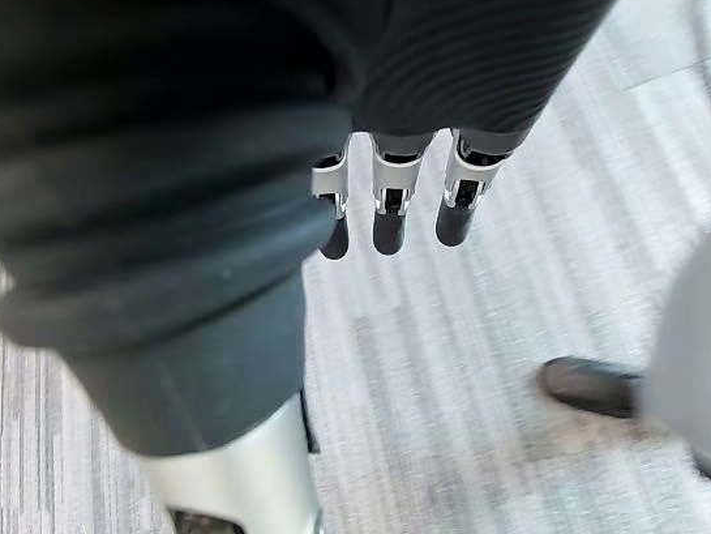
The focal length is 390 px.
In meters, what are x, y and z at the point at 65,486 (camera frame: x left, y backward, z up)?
(0.510, -0.685, -0.386)

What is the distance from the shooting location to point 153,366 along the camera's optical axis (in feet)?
0.19

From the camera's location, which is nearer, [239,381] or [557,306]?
[239,381]

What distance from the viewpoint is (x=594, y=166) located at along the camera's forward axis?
0.57 metres

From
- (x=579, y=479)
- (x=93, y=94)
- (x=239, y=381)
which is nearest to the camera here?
(x=93, y=94)

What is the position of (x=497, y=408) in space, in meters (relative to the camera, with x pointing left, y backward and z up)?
(-0.193, -0.528, -0.191)

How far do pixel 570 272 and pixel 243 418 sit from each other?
57.8 cm

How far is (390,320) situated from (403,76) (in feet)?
1.77

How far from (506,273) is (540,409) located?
0.19m

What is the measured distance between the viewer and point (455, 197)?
0.16 metres

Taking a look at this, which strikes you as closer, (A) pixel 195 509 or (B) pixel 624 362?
(A) pixel 195 509

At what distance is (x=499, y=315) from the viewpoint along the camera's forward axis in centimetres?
55.7

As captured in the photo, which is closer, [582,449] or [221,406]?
[221,406]

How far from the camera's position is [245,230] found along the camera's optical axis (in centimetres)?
5.7

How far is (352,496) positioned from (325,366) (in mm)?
187

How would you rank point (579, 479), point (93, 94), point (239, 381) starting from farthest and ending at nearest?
1. point (579, 479)
2. point (239, 381)
3. point (93, 94)

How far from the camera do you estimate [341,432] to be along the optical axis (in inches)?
22.82

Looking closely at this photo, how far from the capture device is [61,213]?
4.7 cm

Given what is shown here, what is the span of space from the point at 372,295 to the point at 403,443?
218 mm

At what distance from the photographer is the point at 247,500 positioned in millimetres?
69

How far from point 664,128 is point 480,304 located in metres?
0.36

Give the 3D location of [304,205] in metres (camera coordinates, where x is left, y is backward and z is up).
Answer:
(0.008, -0.065, 0.010)

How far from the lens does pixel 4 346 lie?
0.79 meters
